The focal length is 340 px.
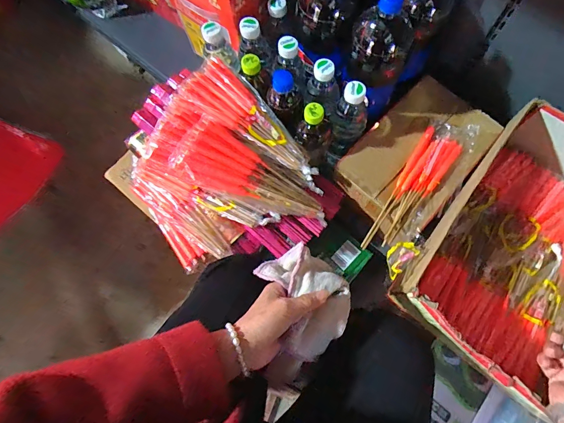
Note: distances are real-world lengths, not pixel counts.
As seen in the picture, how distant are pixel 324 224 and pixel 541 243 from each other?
0.412m

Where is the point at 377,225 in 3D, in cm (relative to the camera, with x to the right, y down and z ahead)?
(15.8, 2.1, 55.0)

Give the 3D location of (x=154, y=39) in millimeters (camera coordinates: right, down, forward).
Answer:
(-422, -579, 1122)

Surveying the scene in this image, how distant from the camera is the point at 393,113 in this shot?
1.970ft

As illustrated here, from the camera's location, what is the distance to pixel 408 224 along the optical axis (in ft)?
1.762

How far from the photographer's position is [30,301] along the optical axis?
3.120ft

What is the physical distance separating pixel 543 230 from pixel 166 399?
2.179 feet

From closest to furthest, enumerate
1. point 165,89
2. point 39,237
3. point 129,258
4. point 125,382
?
point 125,382 → point 165,89 → point 39,237 → point 129,258

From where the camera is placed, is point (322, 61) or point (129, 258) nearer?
point (322, 61)

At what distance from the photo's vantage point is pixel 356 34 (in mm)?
480

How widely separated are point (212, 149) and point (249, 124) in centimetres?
7.0

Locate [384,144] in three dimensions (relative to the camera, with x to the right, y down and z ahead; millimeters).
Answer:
(184, -120, 584)

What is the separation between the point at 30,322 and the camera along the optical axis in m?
0.975

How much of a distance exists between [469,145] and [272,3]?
418mm

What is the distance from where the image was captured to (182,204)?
2.095 ft

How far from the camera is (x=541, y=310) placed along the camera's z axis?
56.8 cm

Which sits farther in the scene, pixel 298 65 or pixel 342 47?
pixel 298 65

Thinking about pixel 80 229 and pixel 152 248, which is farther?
pixel 152 248

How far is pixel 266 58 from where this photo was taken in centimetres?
62.5

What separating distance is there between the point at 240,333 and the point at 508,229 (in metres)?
0.519

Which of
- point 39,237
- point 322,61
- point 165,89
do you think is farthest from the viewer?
point 39,237

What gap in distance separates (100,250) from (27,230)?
0.185m

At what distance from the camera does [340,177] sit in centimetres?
57.6
